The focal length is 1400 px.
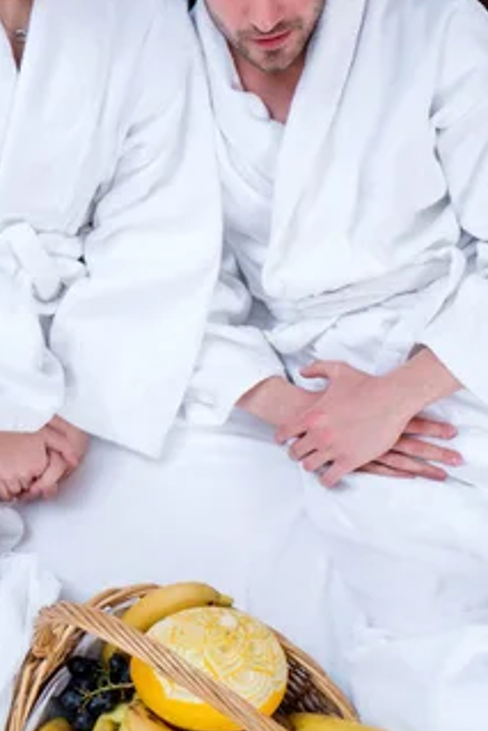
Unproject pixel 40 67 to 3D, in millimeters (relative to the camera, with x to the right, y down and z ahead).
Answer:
(-269, -392, 1826)

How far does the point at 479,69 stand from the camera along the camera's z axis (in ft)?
5.94

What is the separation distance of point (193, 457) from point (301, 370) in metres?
0.19

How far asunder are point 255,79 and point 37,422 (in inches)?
21.8

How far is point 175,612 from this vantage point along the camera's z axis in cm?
157

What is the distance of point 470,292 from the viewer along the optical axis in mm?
1856

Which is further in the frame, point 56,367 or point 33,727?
point 56,367

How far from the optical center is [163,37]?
188cm

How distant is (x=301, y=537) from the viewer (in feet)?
6.09

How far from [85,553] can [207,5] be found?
73 cm

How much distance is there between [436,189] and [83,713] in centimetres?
82

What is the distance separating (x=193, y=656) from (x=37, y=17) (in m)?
0.87

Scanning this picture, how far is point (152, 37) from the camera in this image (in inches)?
73.9

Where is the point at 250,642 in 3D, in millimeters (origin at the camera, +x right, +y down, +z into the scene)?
(7, 297, 1500)

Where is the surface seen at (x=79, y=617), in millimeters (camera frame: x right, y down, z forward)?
(-168, 257, 1420)

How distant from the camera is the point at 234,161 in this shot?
1919mm

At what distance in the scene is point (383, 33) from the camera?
1841mm

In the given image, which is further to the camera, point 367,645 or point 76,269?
point 76,269

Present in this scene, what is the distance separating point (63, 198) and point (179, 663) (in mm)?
789

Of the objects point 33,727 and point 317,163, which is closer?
point 33,727

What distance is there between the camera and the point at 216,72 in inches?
74.4
